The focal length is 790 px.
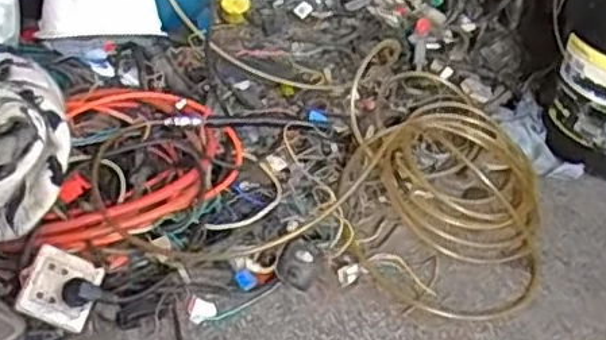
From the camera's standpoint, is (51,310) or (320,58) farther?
(320,58)

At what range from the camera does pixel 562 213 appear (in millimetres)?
1317

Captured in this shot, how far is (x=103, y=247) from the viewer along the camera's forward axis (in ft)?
3.356

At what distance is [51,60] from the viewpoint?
1.324m

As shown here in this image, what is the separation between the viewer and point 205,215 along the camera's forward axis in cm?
109.7

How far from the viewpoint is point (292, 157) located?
1.264 metres

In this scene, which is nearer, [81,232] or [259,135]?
[81,232]

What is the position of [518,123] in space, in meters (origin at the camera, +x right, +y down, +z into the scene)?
(0.410, -0.090, 1.501)

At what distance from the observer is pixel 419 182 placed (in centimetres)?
133.0

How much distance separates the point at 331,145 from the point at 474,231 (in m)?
0.268

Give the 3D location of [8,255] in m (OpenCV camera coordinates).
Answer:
(-0.381, 0.110, 1.019)

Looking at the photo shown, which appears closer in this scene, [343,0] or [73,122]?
[73,122]

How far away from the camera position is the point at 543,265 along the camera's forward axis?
1206 mm

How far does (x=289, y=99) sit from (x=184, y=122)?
0.886ft

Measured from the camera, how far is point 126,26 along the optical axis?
4.783ft

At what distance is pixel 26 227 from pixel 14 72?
213 mm

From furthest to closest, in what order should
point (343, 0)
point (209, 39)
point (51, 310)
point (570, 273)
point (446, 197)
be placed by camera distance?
1. point (343, 0)
2. point (209, 39)
3. point (446, 197)
4. point (570, 273)
5. point (51, 310)

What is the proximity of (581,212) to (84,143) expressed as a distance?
822 mm

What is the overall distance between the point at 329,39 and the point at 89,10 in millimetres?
528

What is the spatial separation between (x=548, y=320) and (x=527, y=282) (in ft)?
0.249

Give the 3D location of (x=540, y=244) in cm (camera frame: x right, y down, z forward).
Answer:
(36.8, 11.5, 124.0)

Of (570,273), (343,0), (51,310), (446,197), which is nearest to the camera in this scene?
(51,310)

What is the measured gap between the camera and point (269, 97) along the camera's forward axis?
140.5 cm
